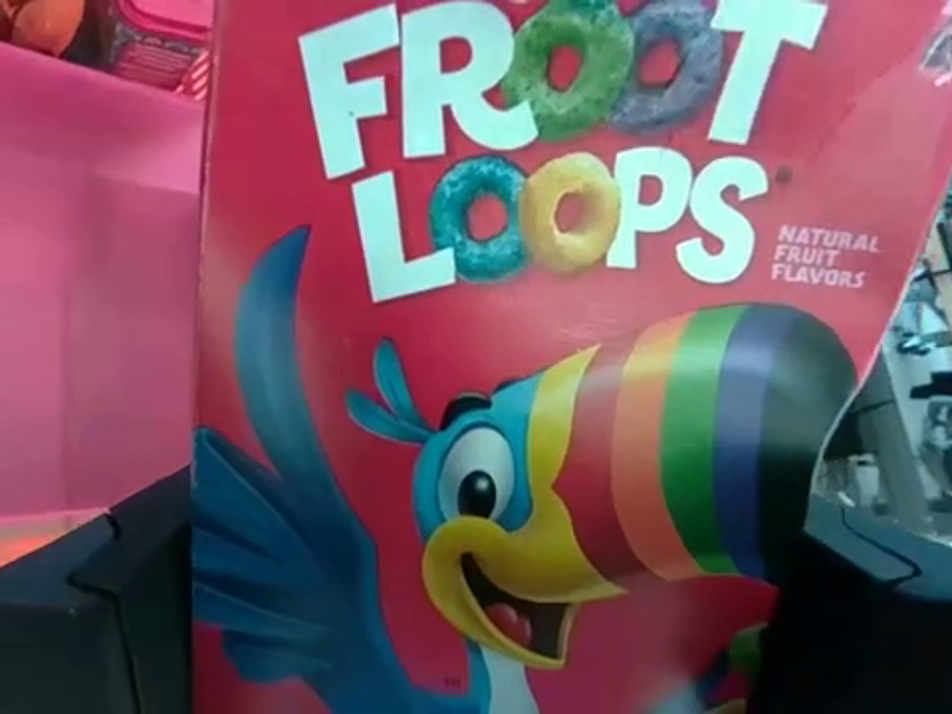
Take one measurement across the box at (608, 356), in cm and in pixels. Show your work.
Physical size ≈ 6.3 cm
Edge pixels: (201, 356), (877, 356)
Apparent size = 877 − 201 = 676 px
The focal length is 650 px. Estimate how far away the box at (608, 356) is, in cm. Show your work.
Distance = focal length × physical size / apparent size = 650 × 6.3 / 676 = 6.1 cm
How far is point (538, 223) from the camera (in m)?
0.06
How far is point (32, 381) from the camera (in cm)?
28.9
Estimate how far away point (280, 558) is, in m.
0.07
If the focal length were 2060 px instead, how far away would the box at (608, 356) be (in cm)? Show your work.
Distance = focal length × physical size / apparent size = 2060 × 6.3 / 676 = 19.2 cm
